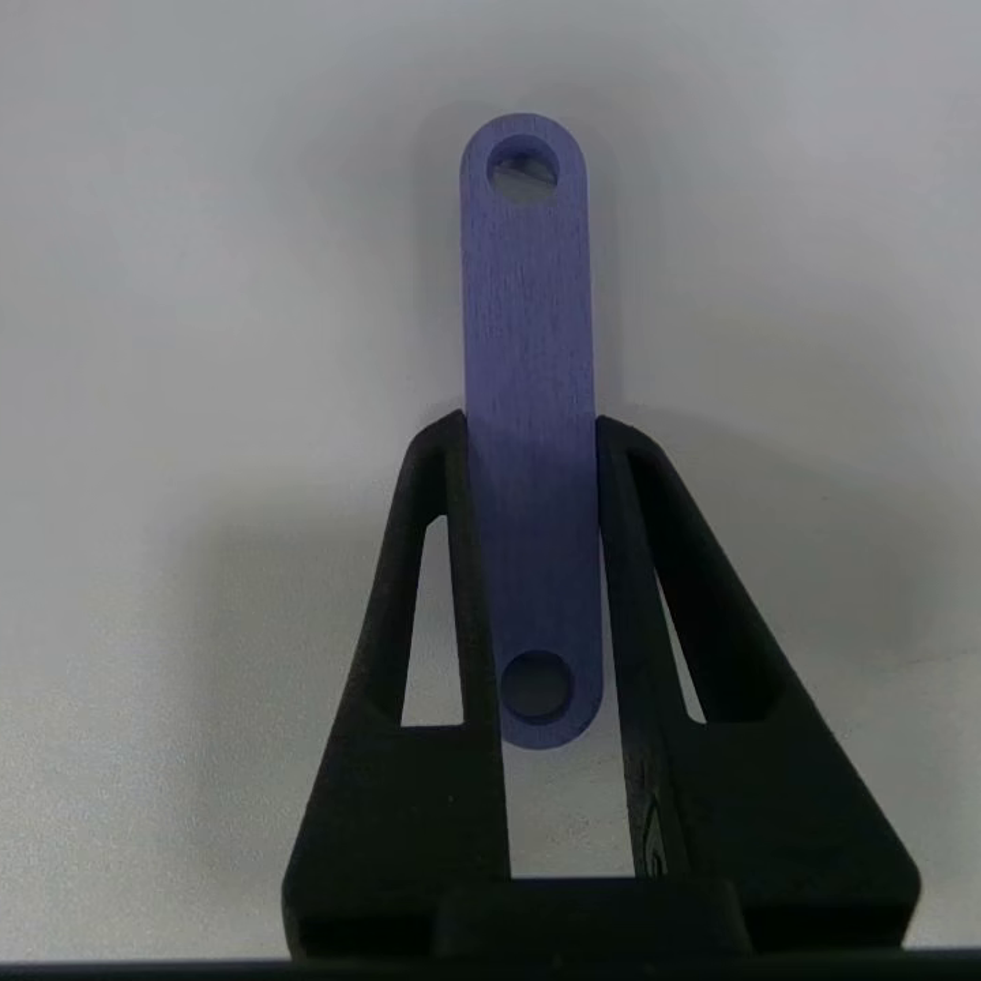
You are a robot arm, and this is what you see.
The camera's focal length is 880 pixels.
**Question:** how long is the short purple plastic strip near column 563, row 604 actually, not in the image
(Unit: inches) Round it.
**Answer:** roughly 3 in

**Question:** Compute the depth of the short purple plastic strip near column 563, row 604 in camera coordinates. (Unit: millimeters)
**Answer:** roughly 113 mm

